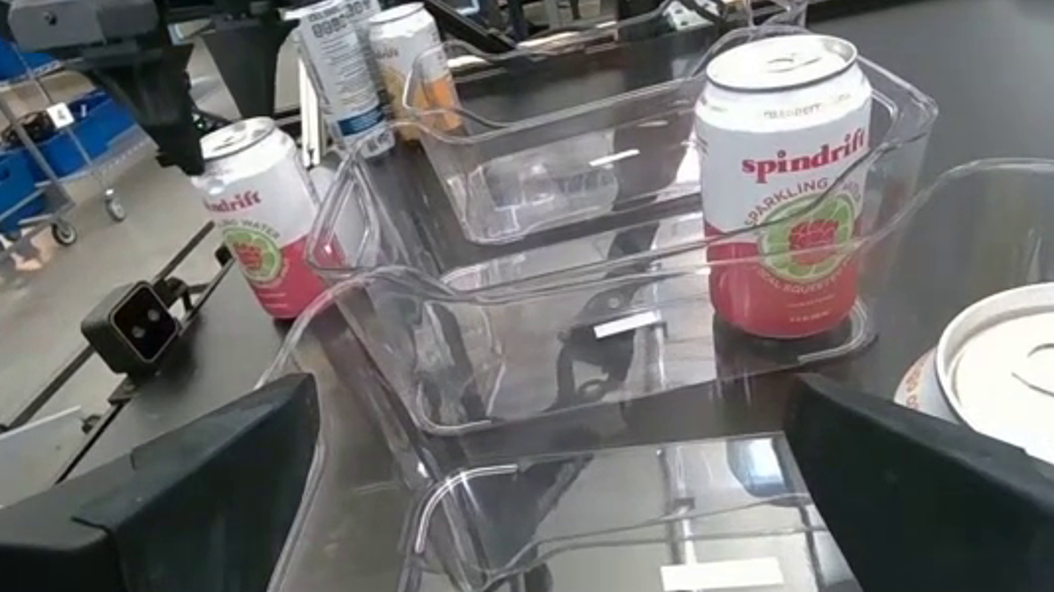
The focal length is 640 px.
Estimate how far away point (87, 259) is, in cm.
257.8
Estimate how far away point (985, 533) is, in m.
0.068
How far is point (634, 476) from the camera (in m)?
0.265
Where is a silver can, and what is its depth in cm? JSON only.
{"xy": [330, 48], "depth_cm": 56.4}
